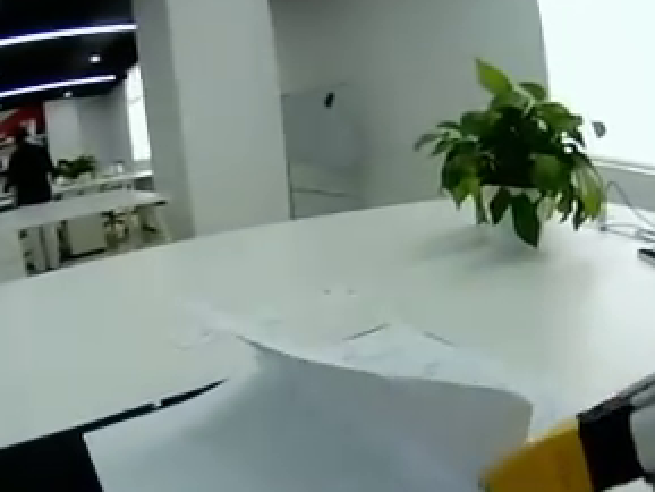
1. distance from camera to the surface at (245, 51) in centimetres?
about 291 centimetres
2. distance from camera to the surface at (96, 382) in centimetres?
about 44 centimetres
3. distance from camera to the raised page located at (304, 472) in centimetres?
about 30 centimetres
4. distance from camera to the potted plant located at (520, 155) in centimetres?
about 87 centimetres
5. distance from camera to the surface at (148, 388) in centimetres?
about 43 centimetres
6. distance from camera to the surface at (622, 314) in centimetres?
about 60 centimetres
